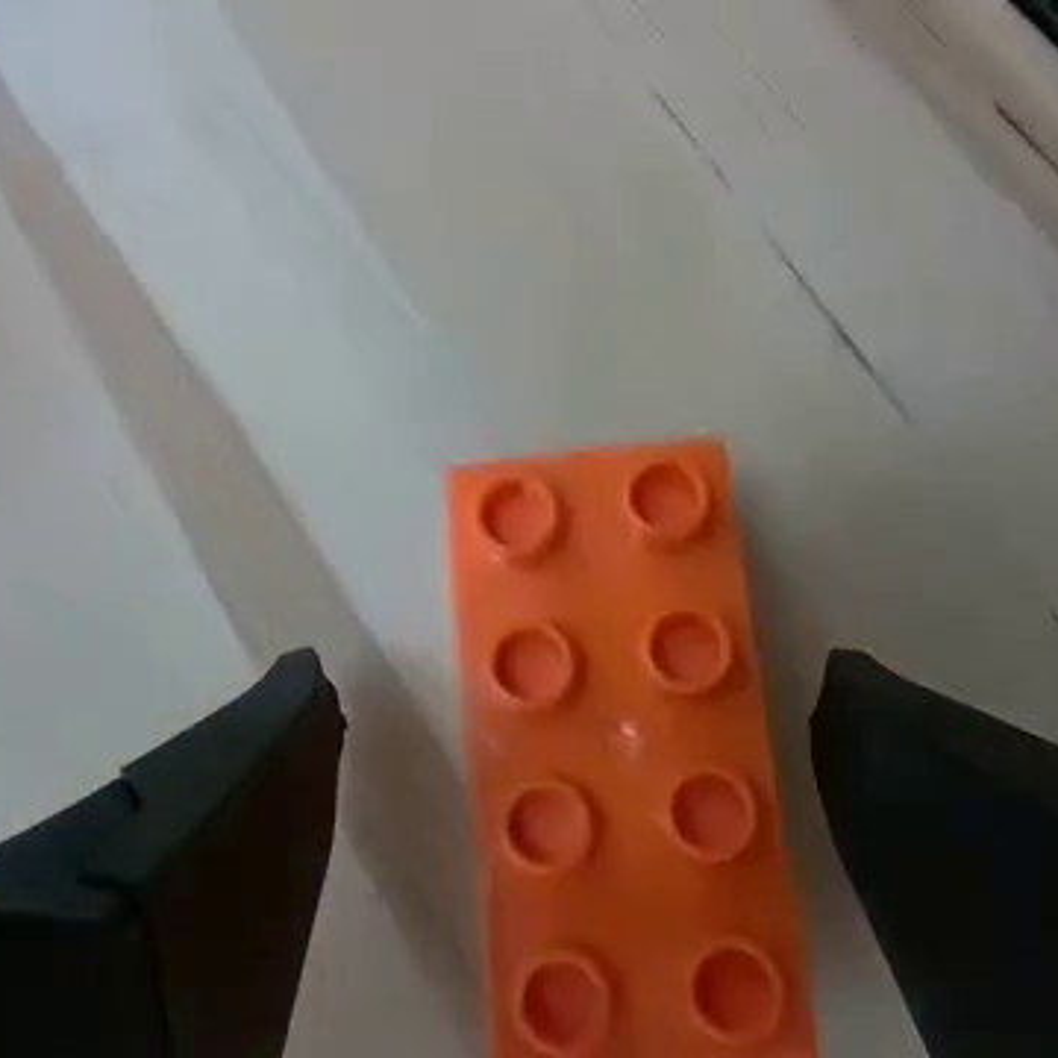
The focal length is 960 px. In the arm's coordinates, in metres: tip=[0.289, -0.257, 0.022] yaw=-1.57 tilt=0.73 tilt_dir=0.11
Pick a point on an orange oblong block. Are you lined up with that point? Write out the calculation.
Orange oblong block: at (642, 924)
Going straight down, the gripper lands at: (573, 704)
Gap right in the image: about 0.006 m
Gap up in the image: about -0.023 m
Image right, in the arm's axes = (cos(yaw), sin(yaw)) = (cos(-1.57), sin(-1.57)) = (0.001, -1.000)
Image up, in the arm's axes = (-sin(yaw), cos(yaw)) = (1.000, 0.001)
Move = gap right * image right + gap up * image up = 0.006 * (0.001, -1.000) + (-0.023) * (1.000, 0.001) = (-0.023, -0.006) m
New position = tip + move = (0.289, -0.257) + (-0.023, -0.006) = (0.266, -0.263) m
Length of the move = sqrt((-0.023)^2 + (-0.006)^2) = 0.024 m
Lined up (within 0.02 m)? 0.024 >= 0.02, so no
